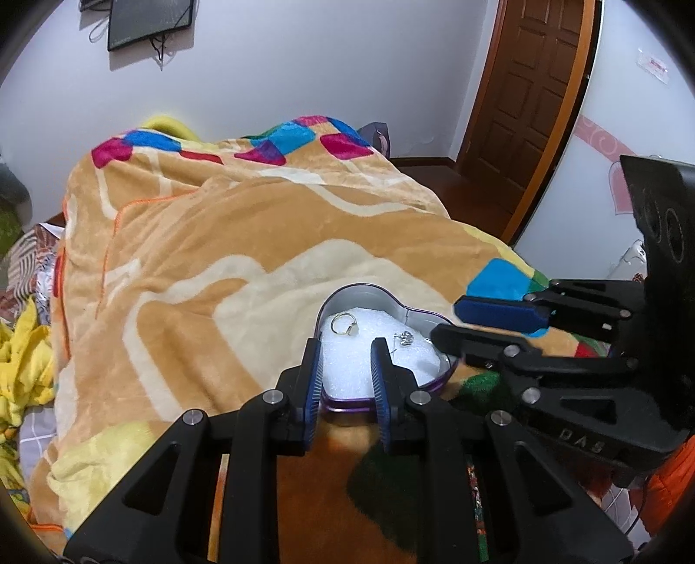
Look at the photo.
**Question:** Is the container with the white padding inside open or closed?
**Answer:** Open, with no lid on

**Question:** Of the two, pixel (x=120, y=288) and the wooden door near (x=526, y=100), which is closest to the camera?
**Answer:** pixel (x=120, y=288)

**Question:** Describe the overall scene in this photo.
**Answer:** A black gripper reaches toward a small purple heart-shaped container holding jewelry on white padding. Beneath it is a large tan blanket with colorful patches. Behind are pale walls, a brown wooden door and a dark screen mounted high on the wall.

**Question:** Need depth of the purple heart-shaped tin near (x=448, y=374) from the camera. Give it in mm. Roughly is fine. Number only.
**Answer:** 145

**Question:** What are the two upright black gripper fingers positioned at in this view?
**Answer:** The fingers are at a small purple heart-shaped container.

**Question:** Is it more than 75 millimeters from the camera to the spot near (x=405, y=337)? (yes/no)
**Answer:** Yes.

